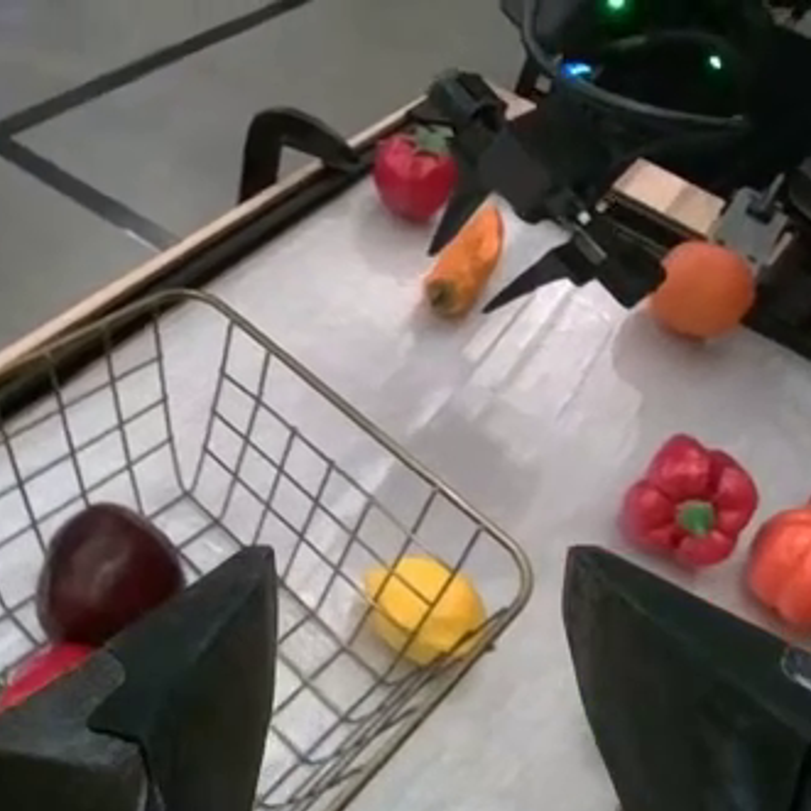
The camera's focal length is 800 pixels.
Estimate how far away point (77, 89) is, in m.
2.411
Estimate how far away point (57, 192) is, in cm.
207.6
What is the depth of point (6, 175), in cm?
208.1
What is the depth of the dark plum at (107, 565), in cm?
35.4
